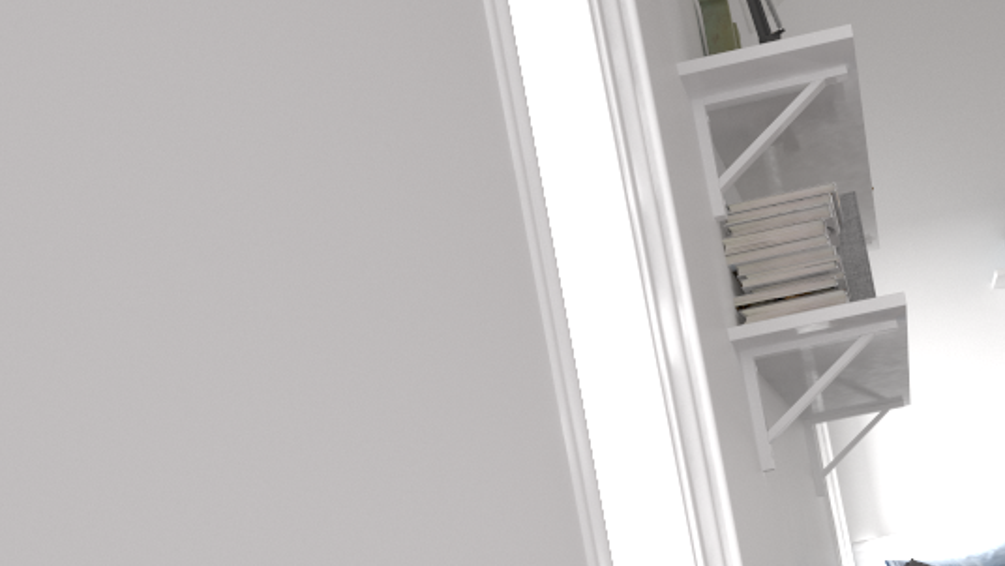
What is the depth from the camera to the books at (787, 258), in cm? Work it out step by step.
Opposite edges: (737, 273), (836, 249)
Real size across the view ≈ 17.5 cm
Size in pixels = √((836 − 737)² + (273 − 249)²) = 102 px
Focal length ≈ 1660 px
Distance from the camera = focal length × real size / size in pixels = 1660 × 17.5 / 102 = 284.8 cm
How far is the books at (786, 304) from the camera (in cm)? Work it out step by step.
Opposite edges: (737, 311), (847, 290)
Real size across the view ≈ 19.1 cm
Size in pixels = √((847 − 737)² + (311 − 290)²) = 112 px
Distance from the camera = focal length × real size / size in pixels = 1660 × 19.1 / 112 = 283.1 cm
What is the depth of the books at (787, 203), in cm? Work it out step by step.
Opposite edges: (726, 216), (835, 193)
Real size across the view ≈ 19.1 cm
Size in pixels = √((835 − 726)² + (216 − 193)²) = 111 px
Distance from the camera = focal length × real size / size in pixels = 1660 × 19.1 / 111 = 285.6 cm
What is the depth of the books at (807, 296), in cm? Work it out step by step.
Opposite edges: (742, 303), (843, 294)
Real size across the view ≈ 17.4 cm
Size in pixels = √((843 − 742)² + (303 − 294)²) = 101 px
Distance from the camera = focal length × real size / size in pixels = 1660 × 17.4 / 101 = 286.0 cm
